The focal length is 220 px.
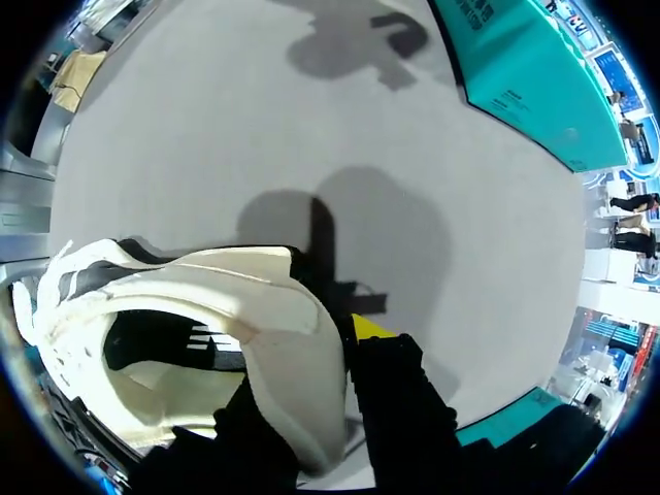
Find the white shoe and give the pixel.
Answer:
(259, 310)

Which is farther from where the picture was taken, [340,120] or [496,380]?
[496,380]

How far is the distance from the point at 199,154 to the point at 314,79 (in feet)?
0.374

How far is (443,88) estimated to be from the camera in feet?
0.534

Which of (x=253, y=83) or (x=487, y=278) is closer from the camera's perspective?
(x=253, y=83)

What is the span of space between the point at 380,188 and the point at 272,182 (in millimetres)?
79

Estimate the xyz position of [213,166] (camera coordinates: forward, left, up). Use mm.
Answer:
(146, 94, 56)

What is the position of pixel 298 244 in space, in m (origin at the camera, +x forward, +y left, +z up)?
(0.154, 0.026, -0.005)

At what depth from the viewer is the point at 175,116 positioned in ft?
0.458

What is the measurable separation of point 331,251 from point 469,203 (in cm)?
12.9

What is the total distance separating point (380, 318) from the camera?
16.0 centimetres

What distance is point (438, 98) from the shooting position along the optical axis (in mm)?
162

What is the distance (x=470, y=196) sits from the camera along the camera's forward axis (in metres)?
0.166

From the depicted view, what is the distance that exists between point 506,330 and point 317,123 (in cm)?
28.8

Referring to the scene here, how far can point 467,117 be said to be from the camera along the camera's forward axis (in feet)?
0.543

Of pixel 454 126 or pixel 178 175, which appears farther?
pixel 454 126

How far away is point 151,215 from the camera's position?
140 millimetres

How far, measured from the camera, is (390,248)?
0.160 meters
